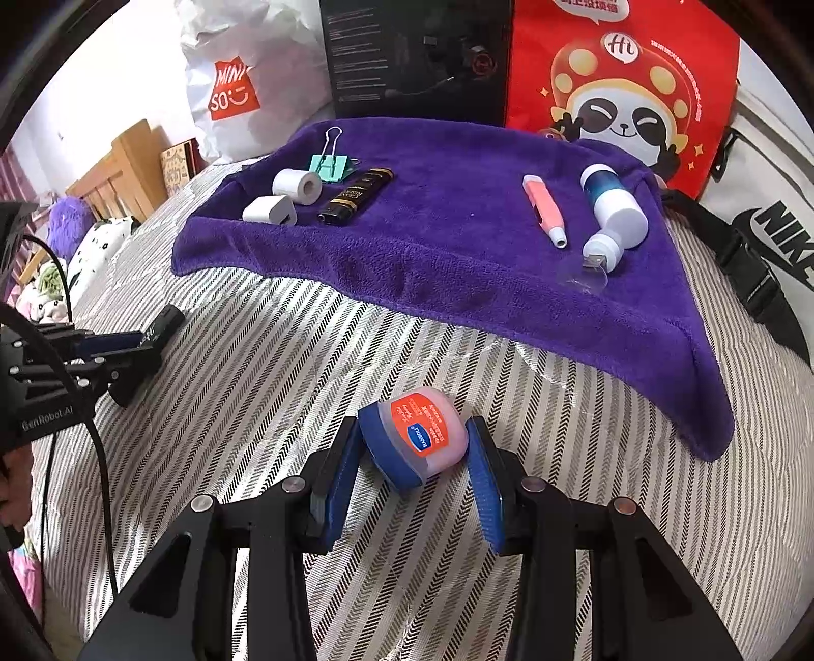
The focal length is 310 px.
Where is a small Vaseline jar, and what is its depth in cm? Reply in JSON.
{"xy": [413, 434], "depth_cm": 10.6}
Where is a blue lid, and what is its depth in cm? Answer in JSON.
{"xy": [397, 471], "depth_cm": 10.3}
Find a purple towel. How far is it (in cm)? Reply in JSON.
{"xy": [456, 191], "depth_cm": 21.9}
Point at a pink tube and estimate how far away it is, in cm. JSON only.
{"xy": [552, 221], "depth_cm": 17.7}
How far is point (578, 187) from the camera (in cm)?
21.8
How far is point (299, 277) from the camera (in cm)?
17.8
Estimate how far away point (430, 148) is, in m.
0.26
